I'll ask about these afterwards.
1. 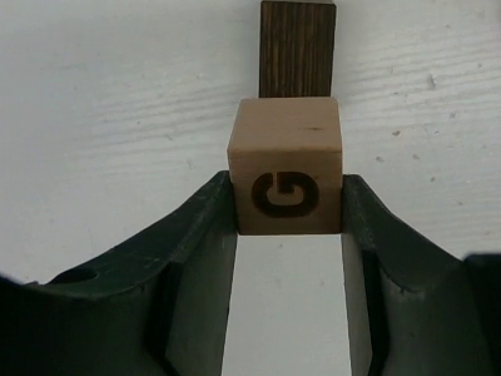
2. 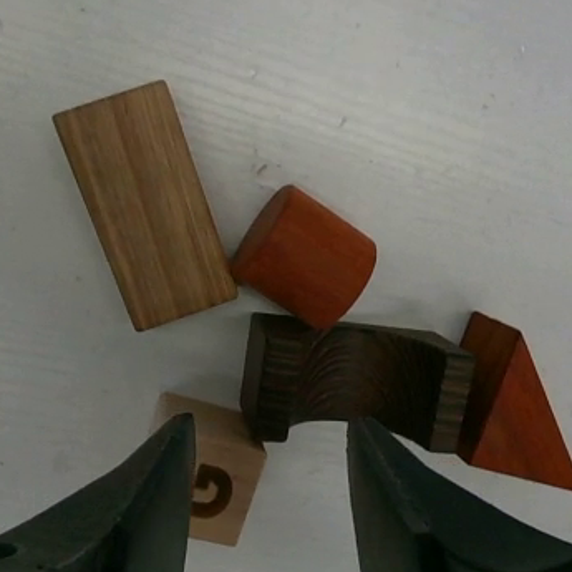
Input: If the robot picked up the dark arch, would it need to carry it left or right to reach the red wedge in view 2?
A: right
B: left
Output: A
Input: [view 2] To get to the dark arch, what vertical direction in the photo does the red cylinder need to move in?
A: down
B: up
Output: A
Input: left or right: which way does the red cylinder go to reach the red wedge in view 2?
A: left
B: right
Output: B
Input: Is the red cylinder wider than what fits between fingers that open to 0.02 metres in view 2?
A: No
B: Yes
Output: B
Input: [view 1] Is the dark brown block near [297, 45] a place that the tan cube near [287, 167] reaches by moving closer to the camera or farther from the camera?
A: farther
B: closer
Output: A
